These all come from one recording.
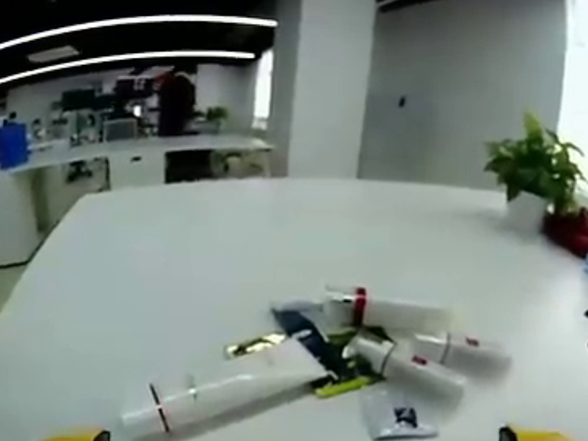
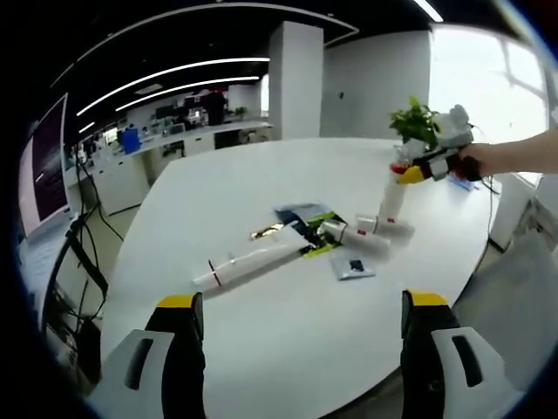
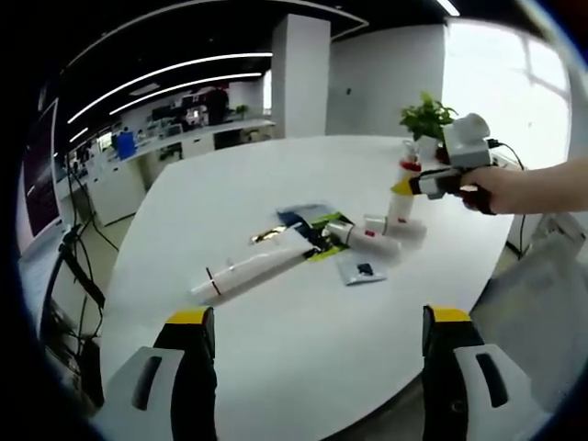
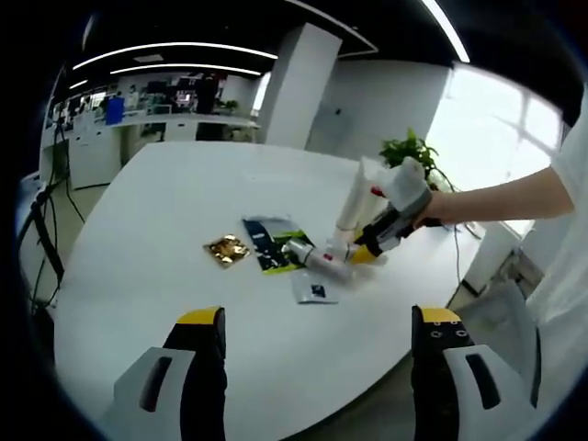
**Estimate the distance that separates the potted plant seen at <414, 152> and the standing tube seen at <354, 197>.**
83.3 cm.

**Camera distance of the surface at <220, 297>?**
22.2 cm.

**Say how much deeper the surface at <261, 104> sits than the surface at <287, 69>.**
54.0 cm.

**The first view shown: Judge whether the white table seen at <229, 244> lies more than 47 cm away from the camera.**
Yep.

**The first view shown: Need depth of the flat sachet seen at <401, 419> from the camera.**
24.8 cm.

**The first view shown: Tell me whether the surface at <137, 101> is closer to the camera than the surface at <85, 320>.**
Nope.

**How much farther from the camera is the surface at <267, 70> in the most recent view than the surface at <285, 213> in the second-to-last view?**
362.1 cm.

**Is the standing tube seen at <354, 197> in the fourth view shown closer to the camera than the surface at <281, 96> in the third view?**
Yep.

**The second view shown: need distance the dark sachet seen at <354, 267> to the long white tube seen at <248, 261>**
15.8 cm.

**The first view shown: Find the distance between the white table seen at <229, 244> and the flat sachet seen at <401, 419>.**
42.7 cm.

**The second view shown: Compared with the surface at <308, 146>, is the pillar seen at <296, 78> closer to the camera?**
Nope.

